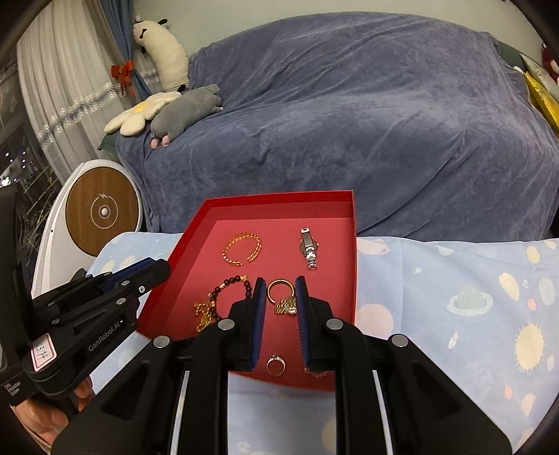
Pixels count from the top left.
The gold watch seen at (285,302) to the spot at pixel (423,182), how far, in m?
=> ~0.596 metres
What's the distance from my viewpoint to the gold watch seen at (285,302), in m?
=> ~0.227 metres
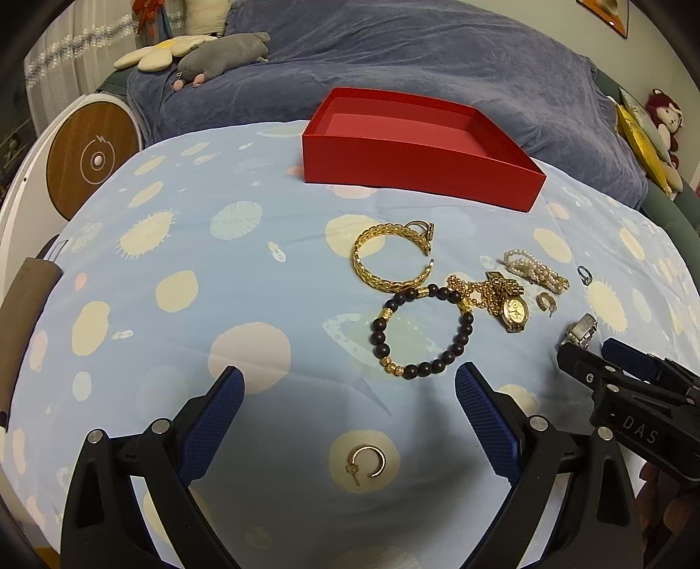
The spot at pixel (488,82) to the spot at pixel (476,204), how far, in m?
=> ~1.028 metres
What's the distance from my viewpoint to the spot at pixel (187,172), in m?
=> ~0.262 metres
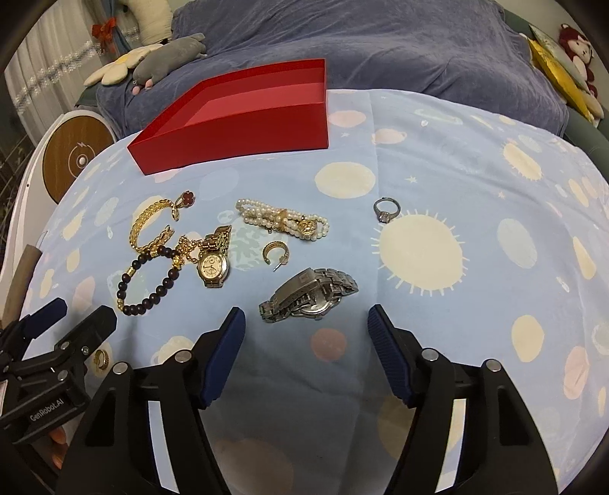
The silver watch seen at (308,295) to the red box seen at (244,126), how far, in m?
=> ~0.168 metres
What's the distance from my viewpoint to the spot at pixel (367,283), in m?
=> ~0.136 metres
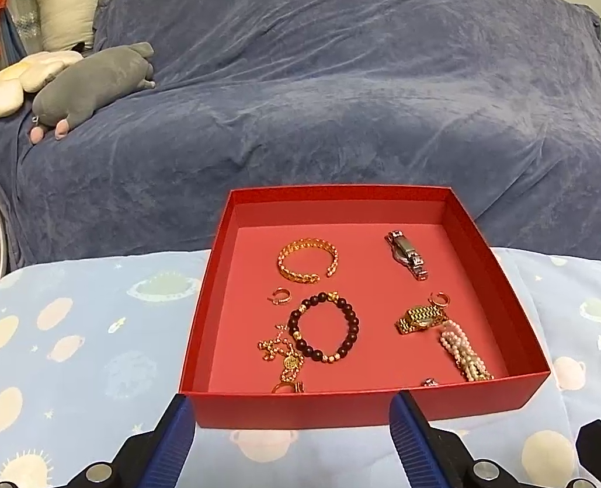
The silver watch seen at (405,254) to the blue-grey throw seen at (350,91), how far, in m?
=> ~0.614 metres
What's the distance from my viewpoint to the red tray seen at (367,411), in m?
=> ~0.200 metres
